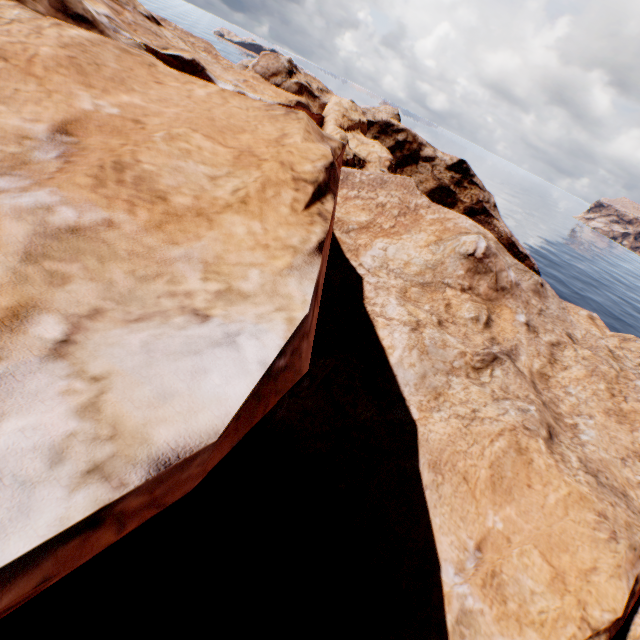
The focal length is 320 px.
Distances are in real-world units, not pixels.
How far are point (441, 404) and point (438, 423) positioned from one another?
3.27 feet

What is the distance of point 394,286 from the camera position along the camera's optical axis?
19859mm

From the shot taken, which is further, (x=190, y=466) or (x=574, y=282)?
(x=574, y=282)

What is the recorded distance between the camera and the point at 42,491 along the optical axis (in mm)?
2021

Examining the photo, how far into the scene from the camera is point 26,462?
207cm

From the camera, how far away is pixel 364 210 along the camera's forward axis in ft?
78.5

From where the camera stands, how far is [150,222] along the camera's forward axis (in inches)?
170

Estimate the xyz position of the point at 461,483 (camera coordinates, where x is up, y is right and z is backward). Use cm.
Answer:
(-592, 512, -1159)

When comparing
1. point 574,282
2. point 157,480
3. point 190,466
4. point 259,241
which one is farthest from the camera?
point 574,282

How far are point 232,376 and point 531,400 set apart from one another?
51.5 feet

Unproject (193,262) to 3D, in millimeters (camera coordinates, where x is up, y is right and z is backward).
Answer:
(742, -1632, -4129)

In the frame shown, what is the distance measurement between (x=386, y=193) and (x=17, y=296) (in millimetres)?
25141

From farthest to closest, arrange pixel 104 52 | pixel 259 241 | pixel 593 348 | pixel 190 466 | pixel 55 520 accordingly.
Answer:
1. pixel 593 348
2. pixel 104 52
3. pixel 259 241
4. pixel 190 466
5. pixel 55 520

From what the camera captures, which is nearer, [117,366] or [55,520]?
[55,520]

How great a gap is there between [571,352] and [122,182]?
22.0 meters

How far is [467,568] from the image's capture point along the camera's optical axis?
33.4 ft

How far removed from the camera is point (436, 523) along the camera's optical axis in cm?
1106

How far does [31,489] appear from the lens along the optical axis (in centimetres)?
200

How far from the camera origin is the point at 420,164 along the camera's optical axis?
4725 centimetres

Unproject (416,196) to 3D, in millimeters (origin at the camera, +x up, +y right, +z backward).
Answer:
(9546, 7459, -24734)

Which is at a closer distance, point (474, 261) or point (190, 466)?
point (190, 466)

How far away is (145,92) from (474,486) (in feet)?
48.5

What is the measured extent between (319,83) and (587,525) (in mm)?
75329
